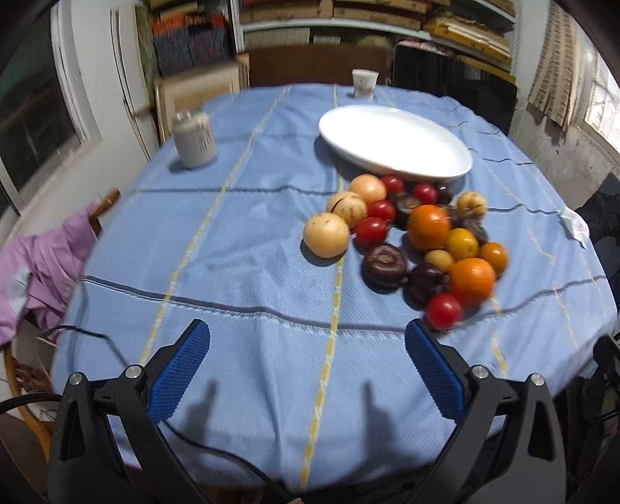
Q1. If this photo were rotated 360 degrees, which side would the small orange fruit at 472,277 be on, left or right?
A1. right

Q2. Going straight to the small orange fruit at 472,277 from the pale yellow round fruit at 326,232, does the wrist move toward the image's right or left side?
A2. right

